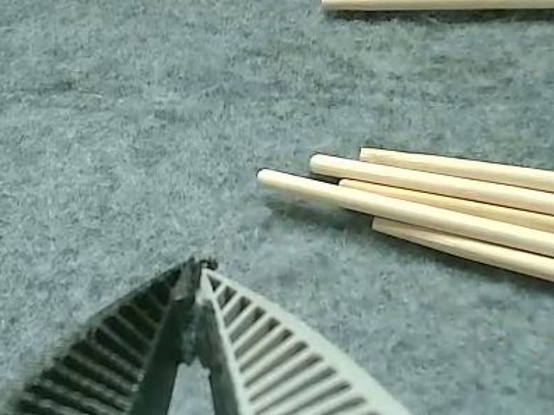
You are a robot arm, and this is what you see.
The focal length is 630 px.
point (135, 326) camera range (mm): 108
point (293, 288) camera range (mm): 174
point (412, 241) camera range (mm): 175
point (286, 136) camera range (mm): 194
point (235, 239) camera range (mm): 183
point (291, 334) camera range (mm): 107
